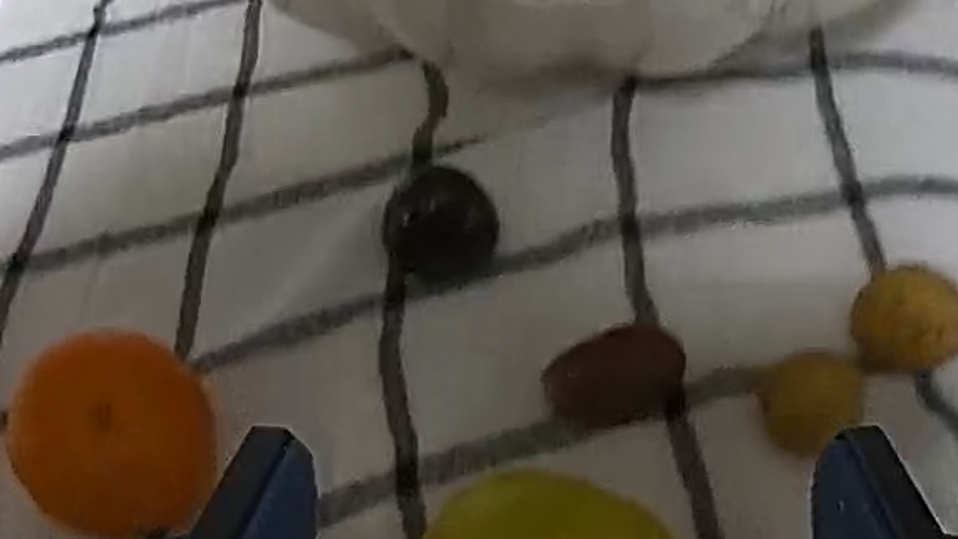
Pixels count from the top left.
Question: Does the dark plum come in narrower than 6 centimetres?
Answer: yes

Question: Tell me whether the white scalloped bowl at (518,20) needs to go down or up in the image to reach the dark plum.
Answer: down

